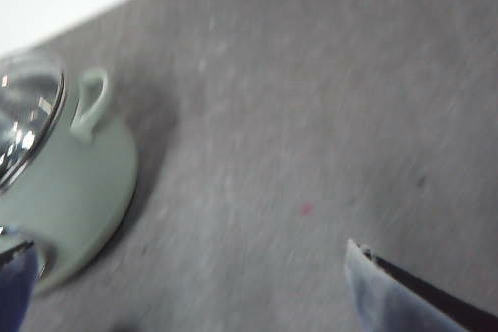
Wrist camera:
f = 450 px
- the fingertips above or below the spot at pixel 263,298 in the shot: Above
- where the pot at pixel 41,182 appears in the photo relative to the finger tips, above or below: Above
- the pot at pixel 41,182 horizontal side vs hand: Left
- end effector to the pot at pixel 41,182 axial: 23 cm
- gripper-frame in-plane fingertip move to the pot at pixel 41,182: Left 13 cm, then down 7 cm
